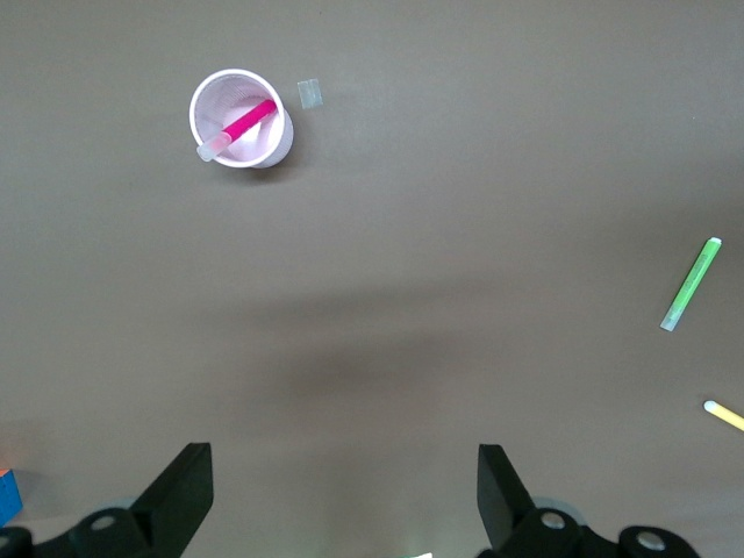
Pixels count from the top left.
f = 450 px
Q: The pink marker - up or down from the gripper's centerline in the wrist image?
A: Go up.
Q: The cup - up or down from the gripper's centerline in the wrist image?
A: Go up.
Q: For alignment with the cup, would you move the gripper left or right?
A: I'm going with left.
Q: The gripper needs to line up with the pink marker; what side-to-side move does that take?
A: Roughly 5.4 inches to the left.
